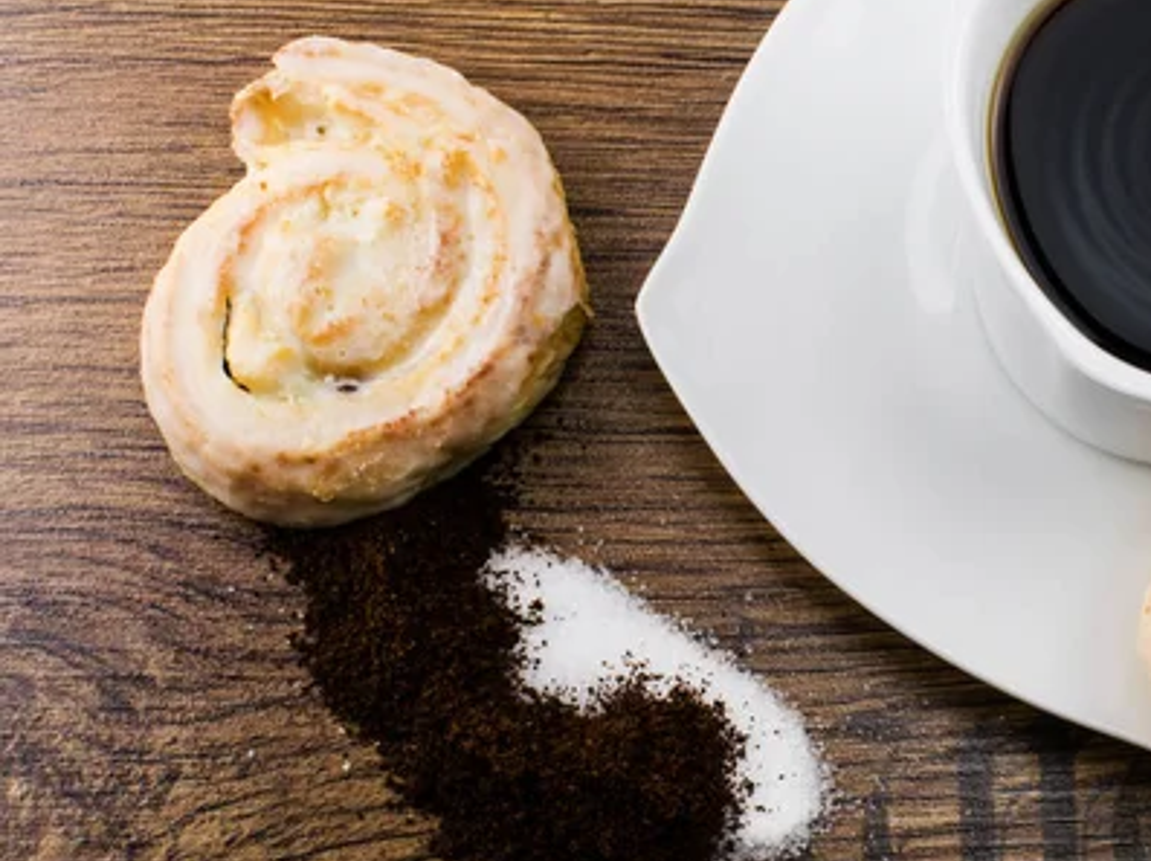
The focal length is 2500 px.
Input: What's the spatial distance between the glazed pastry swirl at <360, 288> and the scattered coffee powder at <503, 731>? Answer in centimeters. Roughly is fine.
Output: approximately 7 centimeters
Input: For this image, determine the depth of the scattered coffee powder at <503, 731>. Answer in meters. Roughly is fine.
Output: approximately 0.39 meters
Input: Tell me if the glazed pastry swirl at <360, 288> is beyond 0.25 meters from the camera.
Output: yes
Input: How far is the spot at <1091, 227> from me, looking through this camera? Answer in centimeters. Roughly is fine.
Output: approximately 34 centimeters
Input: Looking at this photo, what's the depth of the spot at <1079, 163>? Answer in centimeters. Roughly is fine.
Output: approximately 35 centimeters
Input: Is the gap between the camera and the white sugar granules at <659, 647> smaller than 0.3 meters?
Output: no
